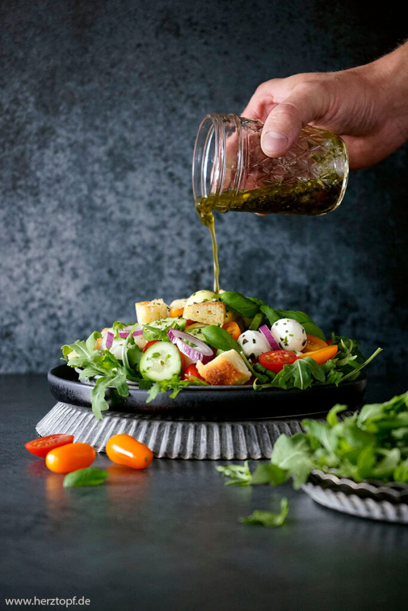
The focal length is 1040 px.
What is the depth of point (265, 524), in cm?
67.3
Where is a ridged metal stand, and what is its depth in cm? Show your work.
Location: (171, 432)
Edge pixels: (37, 423), (300, 431)
Apparent size = sqrt((300 - 37)^2 + (431 - 423)^2) = 263 px
Real size ≈ 20.5 cm
Depth = focal length * real size / apparent size = 1040 * 20.5 / 263 = 81.1 cm
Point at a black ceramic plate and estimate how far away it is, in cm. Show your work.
Location: (212, 399)
Edge pixels: (51, 391), (359, 404)
Apparent size = sqrt((359 - 51)^2 + (404 - 391)^2) = 308 px
Real size ≈ 24.0 cm
Depth = focal length * real size / apparent size = 1040 * 24.0 / 308 = 81.0 cm
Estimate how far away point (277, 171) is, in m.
0.942
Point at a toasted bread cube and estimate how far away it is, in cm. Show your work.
Location: (224, 370)
Edge pixels: (198, 370), (248, 369)
Apparent size = sqrt((248 - 198)^2 + (370 - 369)^2) = 50 px
Real size ≈ 4.0 cm
Depth = focal length * real size / apparent size = 1040 * 4.0 / 50 = 83.2 cm
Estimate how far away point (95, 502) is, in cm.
71.4
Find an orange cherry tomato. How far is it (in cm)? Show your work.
Location: (70, 457)
Edge pixels: (45, 463), (95, 452)
Apparent size = sqrt((95 - 45)^2 + (463 - 452)^2) = 51 px
Real size ≈ 3.8 cm
Depth = focal length * real size / apparent size = 1040 * 3.8 / 51 = 77.5 cm
